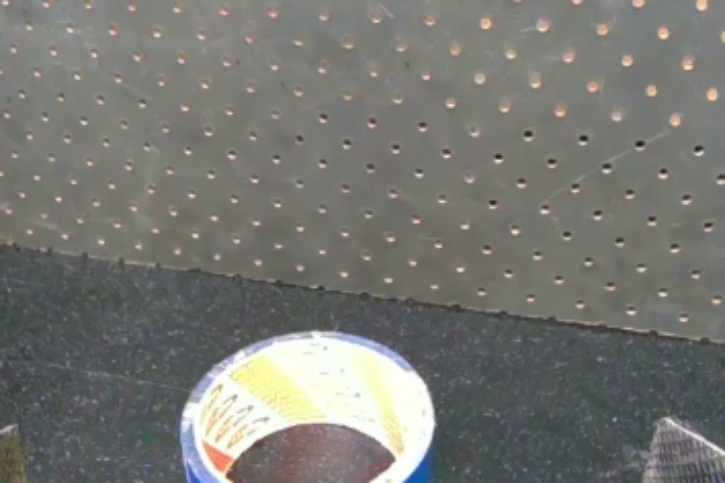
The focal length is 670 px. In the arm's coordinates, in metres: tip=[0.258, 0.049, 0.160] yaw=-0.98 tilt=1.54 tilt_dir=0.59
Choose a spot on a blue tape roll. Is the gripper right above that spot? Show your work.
Blue tape roll: at (310, 455)
Going straight down, the gripper lands: below the image
Offset right in the image ~ -0.014 m
Offset up in the image ~ 0.130 m
Image right, in the arm's axes = (cos(yaw), sin(yaw)) = (cos(-0.98), sin(-0.98)) = (0.557, -0.830)
Image up, in the arm's axes = (-sin(yaw), cos(yaw)) = (0.830, 0.557)
Move = offset right * image right + offset up * image up = -0.014 * (0.557, -0.830) + 0.130 * (0.830, 0.557) = (0.100, 0.084) m
New position = tip + move = (0.258, 0.049) + (0.100, 0.084) = (0.358, 0.133) m
Distance to move = sqrt(0.100**2 + 0.084**2) = 0.131 m
Lined up (within 0.02 m)? 0.131 >= 0.02, so no
